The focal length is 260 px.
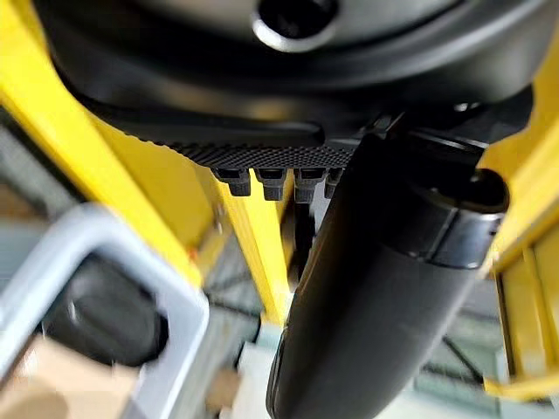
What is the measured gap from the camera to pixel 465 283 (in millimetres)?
62

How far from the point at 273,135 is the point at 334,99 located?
0.059 feet

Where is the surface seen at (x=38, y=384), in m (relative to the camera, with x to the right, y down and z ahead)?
(-0.366, 0.237, 0.371)

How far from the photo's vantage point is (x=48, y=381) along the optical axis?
0.386 m

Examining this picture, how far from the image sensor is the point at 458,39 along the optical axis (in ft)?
0.134

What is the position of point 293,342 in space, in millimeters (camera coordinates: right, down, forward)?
(1, 43, 94)

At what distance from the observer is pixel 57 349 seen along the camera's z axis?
0.391m

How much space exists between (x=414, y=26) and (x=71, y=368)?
23.37 inches

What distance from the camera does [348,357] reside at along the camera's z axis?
0.081m

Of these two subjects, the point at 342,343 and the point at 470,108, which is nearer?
the point at 470,108

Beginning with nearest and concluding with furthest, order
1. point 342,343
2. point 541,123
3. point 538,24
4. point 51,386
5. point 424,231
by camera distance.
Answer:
1. point 538,24
2. point 424,231
3. point 342,343
4. point 541,123
5. point 51,386

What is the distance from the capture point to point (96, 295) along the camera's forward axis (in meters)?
0.432

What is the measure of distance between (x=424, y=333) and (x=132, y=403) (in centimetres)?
70.3

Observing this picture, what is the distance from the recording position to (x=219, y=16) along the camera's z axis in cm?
4.3

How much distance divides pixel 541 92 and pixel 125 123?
37.2 cm

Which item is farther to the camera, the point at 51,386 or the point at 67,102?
the point at 67,102

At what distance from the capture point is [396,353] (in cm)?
7.6

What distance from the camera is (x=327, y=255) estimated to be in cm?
7.5

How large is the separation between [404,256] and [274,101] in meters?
0.045

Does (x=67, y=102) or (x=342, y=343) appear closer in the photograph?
(x=342, y=343)

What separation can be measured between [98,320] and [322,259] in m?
0.522

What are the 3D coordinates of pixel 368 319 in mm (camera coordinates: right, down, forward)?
(21, 28, 73)

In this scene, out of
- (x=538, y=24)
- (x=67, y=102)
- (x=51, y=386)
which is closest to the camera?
(x=538, y=24)
